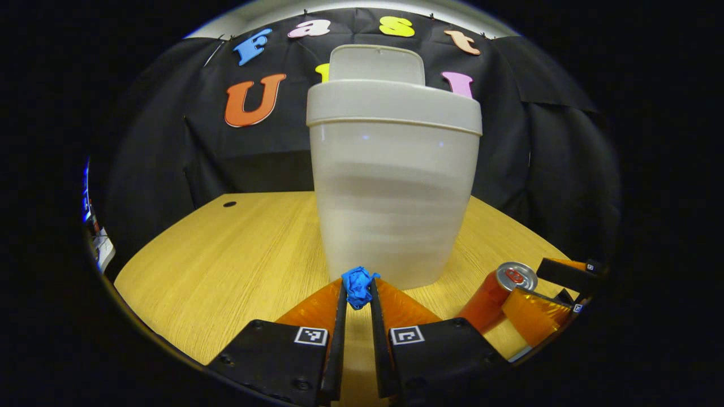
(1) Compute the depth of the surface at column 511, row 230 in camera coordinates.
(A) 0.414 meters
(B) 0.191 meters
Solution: (A)
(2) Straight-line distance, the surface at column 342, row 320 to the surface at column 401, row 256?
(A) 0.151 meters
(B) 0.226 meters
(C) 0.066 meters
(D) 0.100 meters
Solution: (A)
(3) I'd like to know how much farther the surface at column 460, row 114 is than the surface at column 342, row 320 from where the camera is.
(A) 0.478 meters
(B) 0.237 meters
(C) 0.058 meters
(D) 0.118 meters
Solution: (C)
